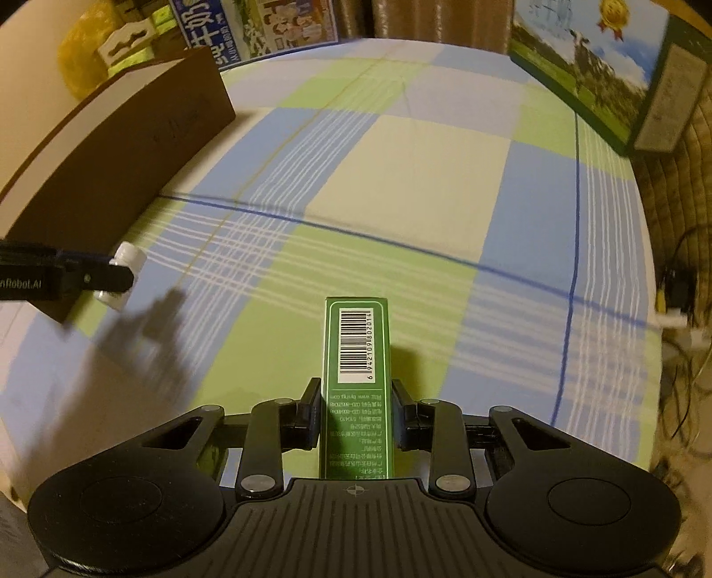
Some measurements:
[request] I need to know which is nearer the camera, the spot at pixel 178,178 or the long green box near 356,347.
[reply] the long green box near 356,347
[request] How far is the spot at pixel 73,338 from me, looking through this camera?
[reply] roughly 24.1 centimeters
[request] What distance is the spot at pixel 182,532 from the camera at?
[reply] roughly 4.0 centimeters
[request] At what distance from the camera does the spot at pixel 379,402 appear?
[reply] roughly 11.9 centimeters
